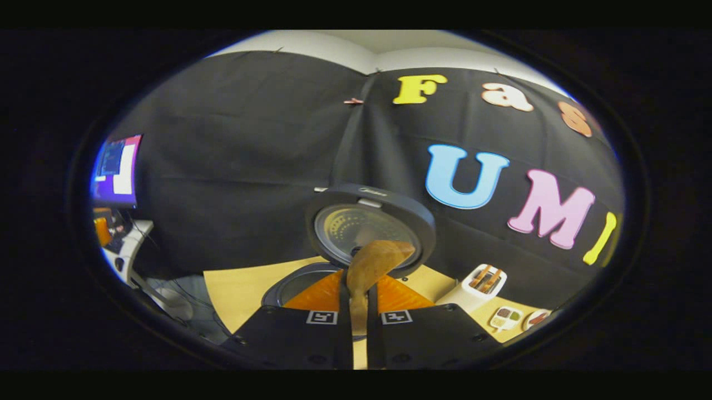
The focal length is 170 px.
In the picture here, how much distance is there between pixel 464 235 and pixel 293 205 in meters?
0.851

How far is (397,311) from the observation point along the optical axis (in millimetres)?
73

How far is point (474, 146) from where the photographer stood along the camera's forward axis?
47.6cm

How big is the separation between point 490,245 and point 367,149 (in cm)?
73.7

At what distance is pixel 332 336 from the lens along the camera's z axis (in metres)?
0.052

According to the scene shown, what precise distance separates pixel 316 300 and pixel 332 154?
86.2 centimetres

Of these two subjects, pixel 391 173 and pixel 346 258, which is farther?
pixel 391 173

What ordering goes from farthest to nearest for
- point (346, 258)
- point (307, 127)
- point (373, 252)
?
point (307, 127) > point (346, 258) > point (373, 252)

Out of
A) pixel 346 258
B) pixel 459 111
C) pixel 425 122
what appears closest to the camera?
pixel 346 258

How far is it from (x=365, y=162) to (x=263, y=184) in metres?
0.528

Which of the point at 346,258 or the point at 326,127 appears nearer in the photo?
the point at 346,258

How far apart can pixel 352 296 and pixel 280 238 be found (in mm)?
865

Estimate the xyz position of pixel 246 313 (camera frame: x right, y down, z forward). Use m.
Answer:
(-0.279, 0.287, 0.264)

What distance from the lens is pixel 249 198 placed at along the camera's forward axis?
71.1 cm

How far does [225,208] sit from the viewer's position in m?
0.626

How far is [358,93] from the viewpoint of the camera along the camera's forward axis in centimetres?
64.0

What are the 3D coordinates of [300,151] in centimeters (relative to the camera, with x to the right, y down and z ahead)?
(-29.1, -36.7, 78.9)

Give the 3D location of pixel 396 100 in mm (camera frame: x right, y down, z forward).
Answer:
(196, -621, 606)

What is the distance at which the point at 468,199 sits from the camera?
545mm

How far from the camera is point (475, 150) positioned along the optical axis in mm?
480

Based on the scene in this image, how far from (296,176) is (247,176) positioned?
10.80 inches

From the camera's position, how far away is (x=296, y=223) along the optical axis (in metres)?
0.911
